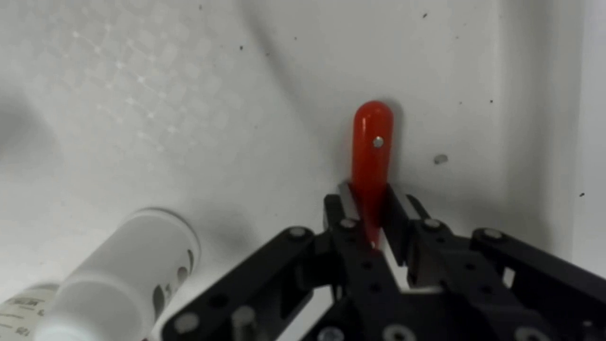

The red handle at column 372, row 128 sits 150mm from the camera.
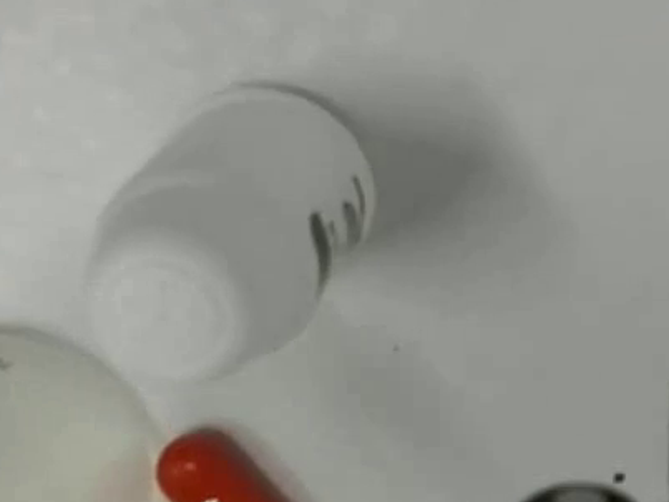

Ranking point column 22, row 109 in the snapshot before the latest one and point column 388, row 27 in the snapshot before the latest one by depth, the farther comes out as point column 22, row 109 in the snapshot before the latest one.
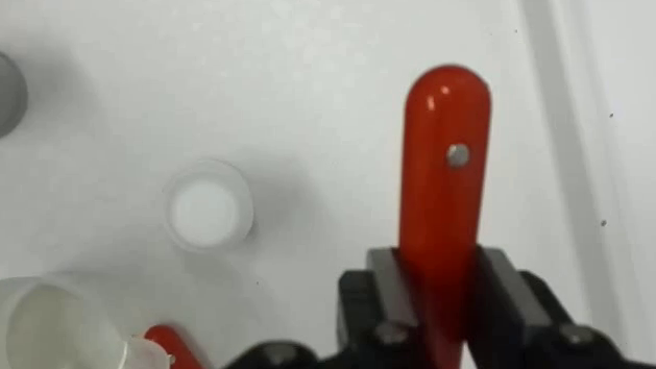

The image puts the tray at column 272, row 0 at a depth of 376mm.
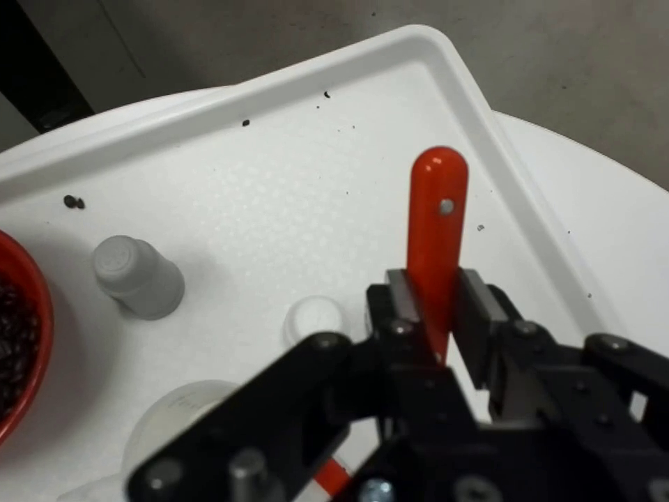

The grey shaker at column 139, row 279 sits 296mm from the camera.
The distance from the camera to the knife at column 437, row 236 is 162mm.
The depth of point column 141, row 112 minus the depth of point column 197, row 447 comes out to 319mm.
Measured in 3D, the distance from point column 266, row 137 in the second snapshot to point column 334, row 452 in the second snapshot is 88mm.
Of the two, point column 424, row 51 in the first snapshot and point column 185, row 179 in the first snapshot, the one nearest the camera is point column 424, row 51 in the first snapshot.
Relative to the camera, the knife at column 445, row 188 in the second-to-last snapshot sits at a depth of 162mm.
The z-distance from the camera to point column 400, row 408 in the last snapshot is 95mm.
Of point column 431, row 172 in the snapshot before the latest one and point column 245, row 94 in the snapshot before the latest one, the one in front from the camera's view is point column 431, row 172 in the snapshot before the latest one.
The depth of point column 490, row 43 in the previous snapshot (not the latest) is 391mm.
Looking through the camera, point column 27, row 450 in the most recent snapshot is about 327mm away.
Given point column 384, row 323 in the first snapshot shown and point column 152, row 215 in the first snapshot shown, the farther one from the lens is point column 152, row 215 in the first snapshot shown.
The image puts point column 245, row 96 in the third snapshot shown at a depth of 374mm.
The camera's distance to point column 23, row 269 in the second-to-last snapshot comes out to 359mm.
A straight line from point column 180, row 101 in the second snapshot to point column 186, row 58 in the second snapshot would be 9mm long.
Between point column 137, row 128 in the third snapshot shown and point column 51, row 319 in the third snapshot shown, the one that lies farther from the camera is point column 137, row 128 in the third snapshot shown.
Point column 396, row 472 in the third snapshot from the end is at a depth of 294mm.
